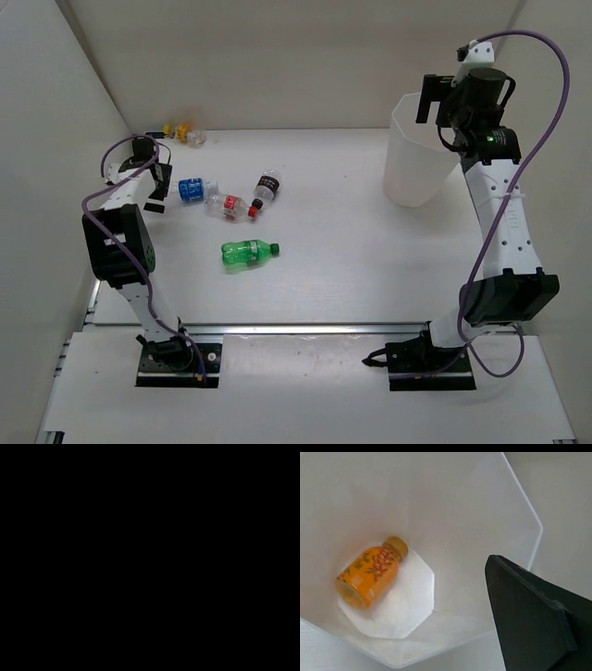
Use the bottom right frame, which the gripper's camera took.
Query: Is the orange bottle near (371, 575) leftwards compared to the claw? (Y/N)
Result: Y
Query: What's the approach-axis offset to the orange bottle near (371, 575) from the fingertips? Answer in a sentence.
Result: Along where the gripper points, the separation between its tips and the orange bottle near (371, 575) is 14.6 cm.
